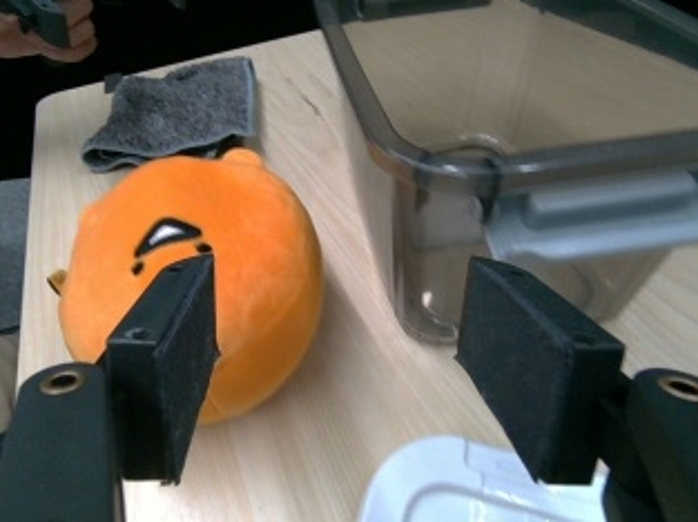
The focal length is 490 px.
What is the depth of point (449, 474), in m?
0.20
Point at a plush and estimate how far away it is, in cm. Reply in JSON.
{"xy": [188, 206], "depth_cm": 20.3}
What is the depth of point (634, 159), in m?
0.16
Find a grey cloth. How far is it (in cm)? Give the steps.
Position in the image: (181, 112)
Edge pixels: (105, 123), (255, 101)
Size in pixels = sqrt((255 - 105)**2 + (123 - 101)**2) = 152 px
Real size ~ 13.8 cm
Distance from the camera = focal length * real size / size in pixels = 490 * 13.8 / 152 = 44.5 cm
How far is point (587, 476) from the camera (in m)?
0.07
